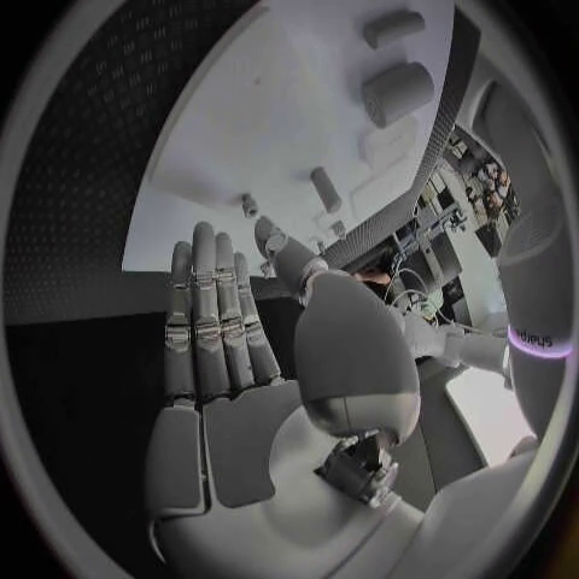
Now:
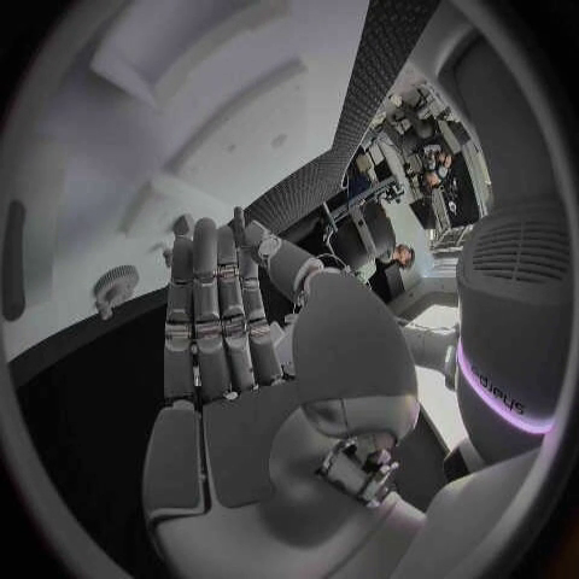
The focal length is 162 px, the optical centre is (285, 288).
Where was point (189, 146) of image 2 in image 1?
[360, 184]
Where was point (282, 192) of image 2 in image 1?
[377, 217]
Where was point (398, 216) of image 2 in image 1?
[465, 245]
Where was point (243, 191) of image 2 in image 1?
[363, 213]
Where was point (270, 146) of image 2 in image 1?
[384, 188]
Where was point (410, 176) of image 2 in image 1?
[473, 200]
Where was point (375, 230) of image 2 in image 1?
[442, 258]
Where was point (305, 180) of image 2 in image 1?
[391, 209]
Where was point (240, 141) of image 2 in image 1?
[376, 186]
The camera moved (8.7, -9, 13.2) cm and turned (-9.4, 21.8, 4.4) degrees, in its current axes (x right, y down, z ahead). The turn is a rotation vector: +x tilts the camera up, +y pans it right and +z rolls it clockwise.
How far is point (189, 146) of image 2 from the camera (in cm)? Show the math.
Same point in image 1: (360, 184)
Lens distortion: too large to triangulate
Depth by eye ~ 8.4 cm
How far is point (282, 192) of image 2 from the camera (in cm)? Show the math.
Same point in image 1: (377, 217)
Lens distortion: too large to triangulate
Depth by eye ~ 28.7 cm
